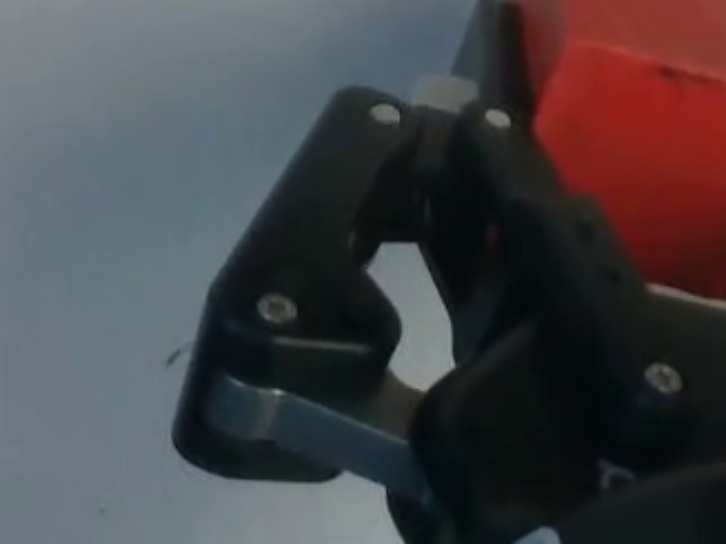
whether the red cube at (667, 96) is farther from the viewer than the spot at (56, 289)
Reply YES or NO. NO
Of the spot at (567, 103) and the spot at (152, 27), which is a longer way from the camera? spot at (152, 27)
What's the distance from my viewpoint to the spot at (156, 280)? Give it in inches. Number only. 14.5
From this vantage point, how far off is the spot at (456, 41)? Give it in inches. Number only. 12.8
Along the viewing direction, how far away is the spot at (425, 23)? Give it in inches. Number only. 12.7
